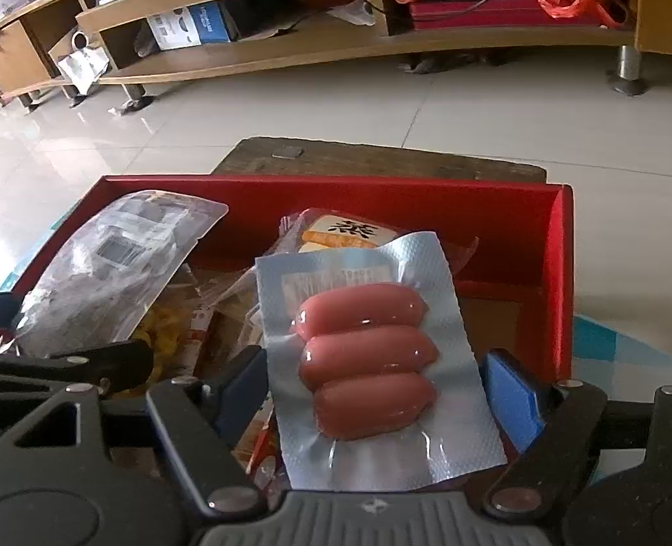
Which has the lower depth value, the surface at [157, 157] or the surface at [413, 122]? the surface at [413, 122]
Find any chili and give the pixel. no chili visible
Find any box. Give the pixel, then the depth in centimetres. [556, 269], 17.3 cm
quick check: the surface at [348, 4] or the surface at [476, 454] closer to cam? the surface at [476, 454]
